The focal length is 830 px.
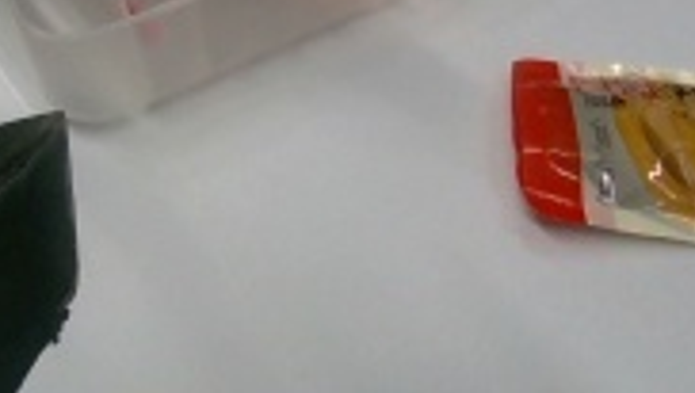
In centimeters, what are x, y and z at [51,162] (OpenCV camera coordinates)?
(-2.9, -0.3, 8.2)

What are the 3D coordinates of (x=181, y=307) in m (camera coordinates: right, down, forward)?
(-0.053, 0.035, 0.268)

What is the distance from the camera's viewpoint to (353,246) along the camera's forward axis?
28.6 centimetres

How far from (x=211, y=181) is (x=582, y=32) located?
0.18 m

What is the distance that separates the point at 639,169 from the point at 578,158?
0.02 m

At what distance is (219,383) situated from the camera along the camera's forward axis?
0.25m

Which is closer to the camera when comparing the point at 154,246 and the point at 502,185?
the point at 154,246

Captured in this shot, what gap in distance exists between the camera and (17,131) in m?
0.08

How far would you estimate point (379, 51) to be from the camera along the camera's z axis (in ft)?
1.18

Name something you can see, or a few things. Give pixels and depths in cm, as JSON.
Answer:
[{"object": "spouted pouch", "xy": [689, 154], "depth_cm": 29.4}, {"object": "bin", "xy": [173, 9], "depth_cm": 29.6}]

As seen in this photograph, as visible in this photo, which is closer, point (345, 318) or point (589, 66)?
point (345, 318)

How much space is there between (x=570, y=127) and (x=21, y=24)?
0.650ft

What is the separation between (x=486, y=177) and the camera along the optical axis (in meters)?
0.31

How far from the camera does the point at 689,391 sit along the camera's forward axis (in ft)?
0.83

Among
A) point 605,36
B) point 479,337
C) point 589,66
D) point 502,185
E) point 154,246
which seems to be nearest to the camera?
point 479,337

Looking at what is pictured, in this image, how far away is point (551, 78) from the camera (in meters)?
0.33

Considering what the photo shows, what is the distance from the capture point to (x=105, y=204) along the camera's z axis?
297 mm

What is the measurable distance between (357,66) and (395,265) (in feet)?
0.35
